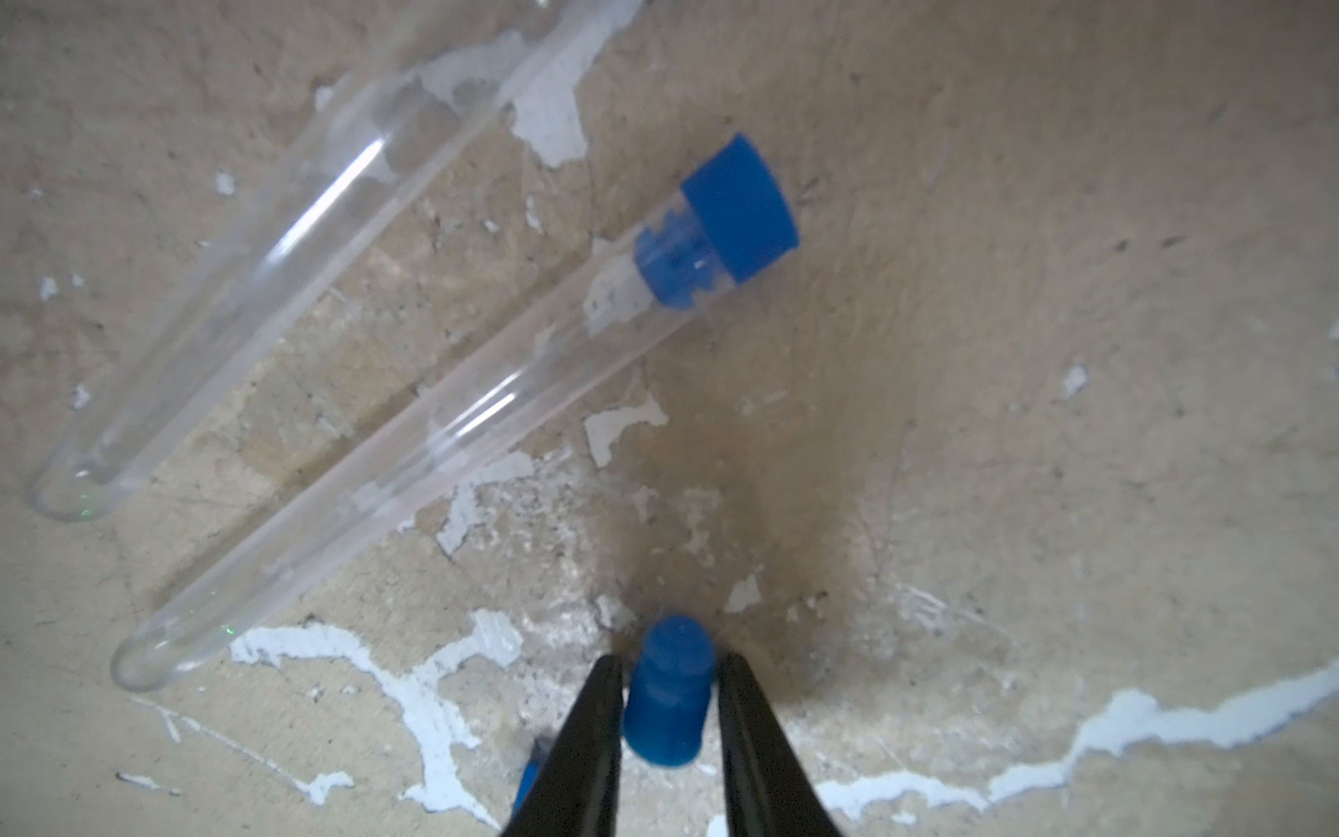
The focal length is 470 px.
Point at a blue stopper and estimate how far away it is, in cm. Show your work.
Position in the image: (667, 695)
Edge pixels: (630, 682), (711, 699)
Apparent size = √((711 − 630)² + (699 − 682)²) = 83 px
True size ≈ 1.6 cm
Depth = focal length × true size / apparent size = 470 × 1.6 / 83 = 9.1 cm
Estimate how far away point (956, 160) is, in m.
0.069
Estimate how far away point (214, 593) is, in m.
0.106
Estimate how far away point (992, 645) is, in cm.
8.9
